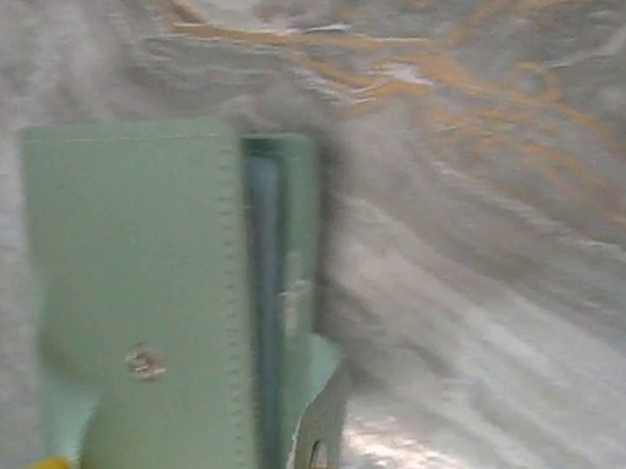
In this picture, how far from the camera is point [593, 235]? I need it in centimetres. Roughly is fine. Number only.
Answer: 13
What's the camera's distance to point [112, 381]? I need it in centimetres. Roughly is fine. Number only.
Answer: 16
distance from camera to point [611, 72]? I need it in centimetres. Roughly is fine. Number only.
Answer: 12
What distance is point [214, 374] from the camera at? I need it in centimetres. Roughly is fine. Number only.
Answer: 14
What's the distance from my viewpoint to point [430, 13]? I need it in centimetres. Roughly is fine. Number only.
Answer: 14
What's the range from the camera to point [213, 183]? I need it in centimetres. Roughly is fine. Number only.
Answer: 14
